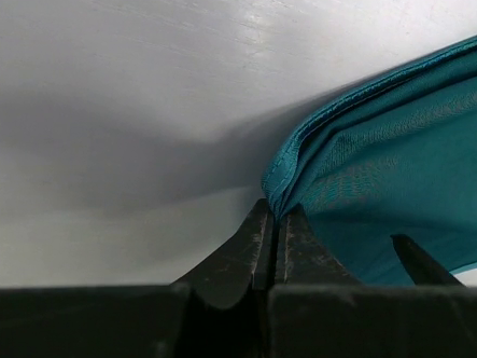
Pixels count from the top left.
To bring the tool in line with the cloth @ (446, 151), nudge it right.
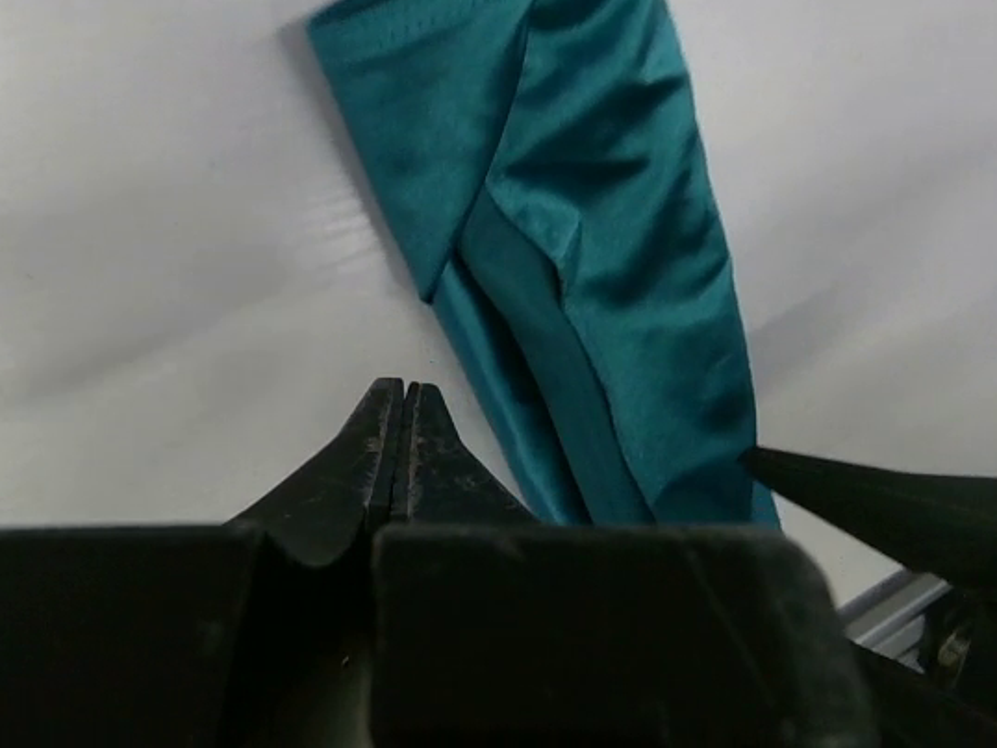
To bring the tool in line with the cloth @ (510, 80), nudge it right.
